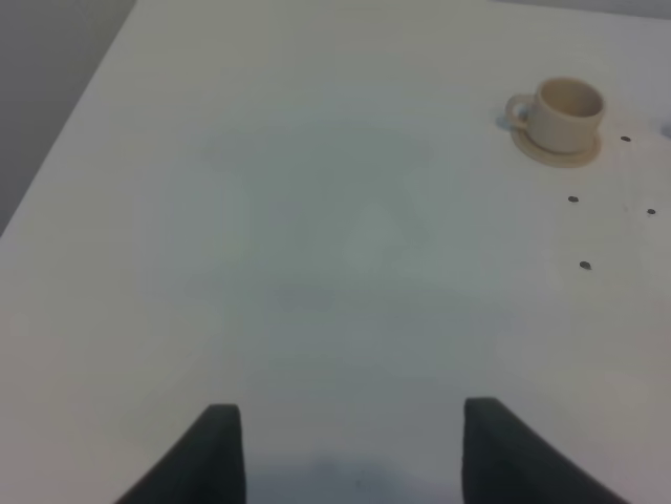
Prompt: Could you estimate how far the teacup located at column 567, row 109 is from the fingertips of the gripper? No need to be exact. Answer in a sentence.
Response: The teacup located at column 567, row 109 lies roughly 381 mm from the fingertips.

